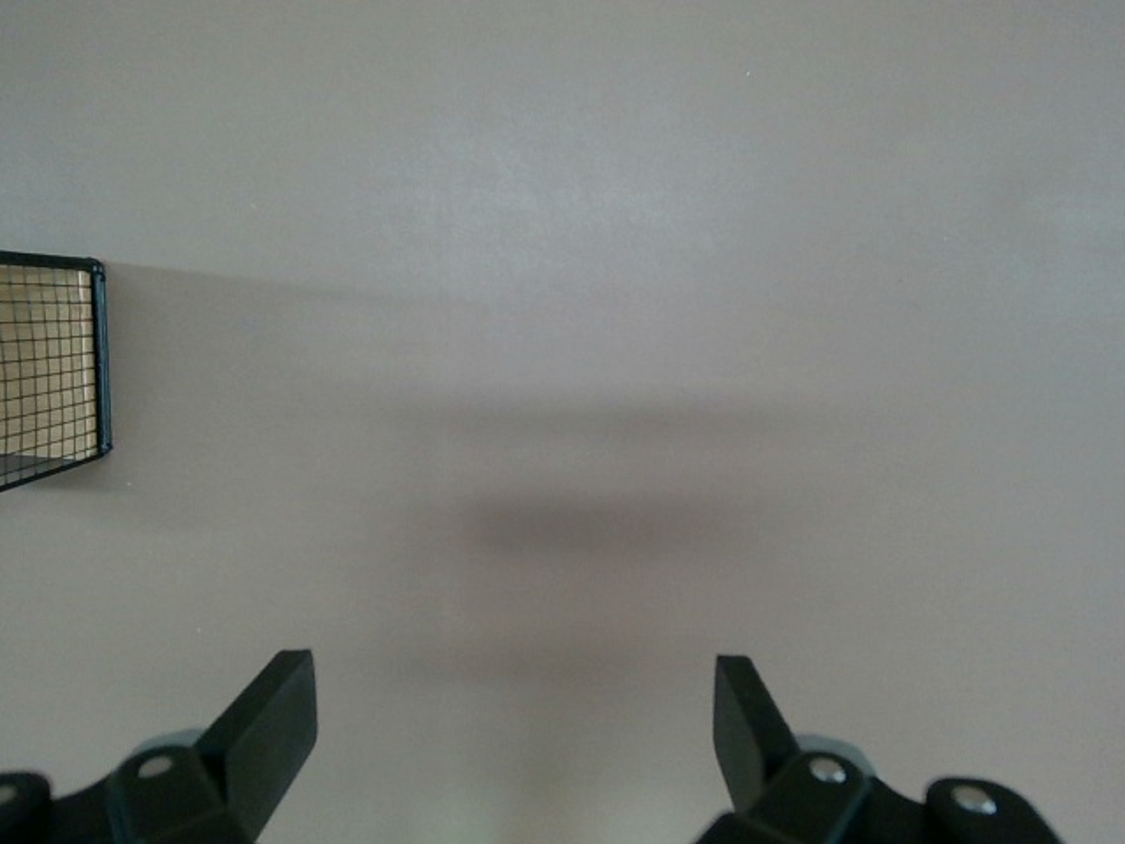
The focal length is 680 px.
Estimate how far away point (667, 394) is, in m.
0.553
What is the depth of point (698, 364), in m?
0.549
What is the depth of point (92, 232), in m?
0.530
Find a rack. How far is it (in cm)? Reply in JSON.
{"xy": [53, 370], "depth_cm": 52.7}
